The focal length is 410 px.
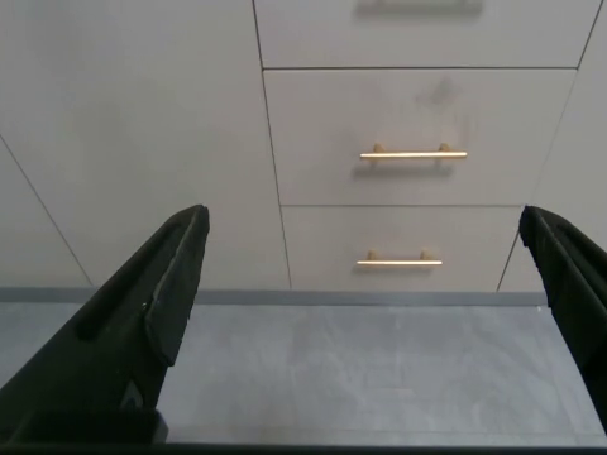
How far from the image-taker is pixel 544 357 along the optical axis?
2.432 ft

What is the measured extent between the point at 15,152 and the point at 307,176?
45.4cm

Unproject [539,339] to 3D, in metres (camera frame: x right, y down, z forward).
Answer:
(0.462, 0.220, 0.767)

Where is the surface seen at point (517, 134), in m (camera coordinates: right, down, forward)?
(0.321, -0.139, 0.589)

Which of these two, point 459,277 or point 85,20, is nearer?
point 85,20

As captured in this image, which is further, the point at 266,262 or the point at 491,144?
the point at 266,262

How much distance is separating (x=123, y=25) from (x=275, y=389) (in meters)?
0.611

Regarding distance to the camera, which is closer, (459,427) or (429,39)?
(429,39)

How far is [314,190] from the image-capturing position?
688 millimetres

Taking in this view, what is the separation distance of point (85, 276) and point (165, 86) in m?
0.497

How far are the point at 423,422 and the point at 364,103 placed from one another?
1.749ft

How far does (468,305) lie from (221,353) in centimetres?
50.6

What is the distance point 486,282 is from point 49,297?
36.62 inches

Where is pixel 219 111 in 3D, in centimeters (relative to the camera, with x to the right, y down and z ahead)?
(-12.0, -16.6, 60.1)

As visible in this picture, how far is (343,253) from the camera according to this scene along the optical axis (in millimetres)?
788

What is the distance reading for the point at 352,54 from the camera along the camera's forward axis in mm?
528

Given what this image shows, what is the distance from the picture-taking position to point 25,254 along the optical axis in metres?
0.840

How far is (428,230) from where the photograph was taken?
73.5 cm

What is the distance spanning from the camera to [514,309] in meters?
0.814

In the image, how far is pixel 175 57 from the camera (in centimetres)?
55.0

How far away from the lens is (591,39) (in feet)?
1.612
